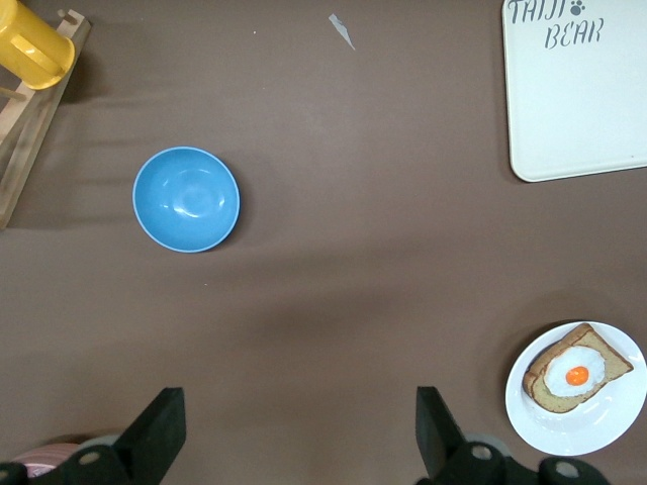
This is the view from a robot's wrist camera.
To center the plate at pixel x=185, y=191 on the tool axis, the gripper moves 0.18 m left and 0.11 m up.
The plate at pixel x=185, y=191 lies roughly 0.44 m from the fingertips.
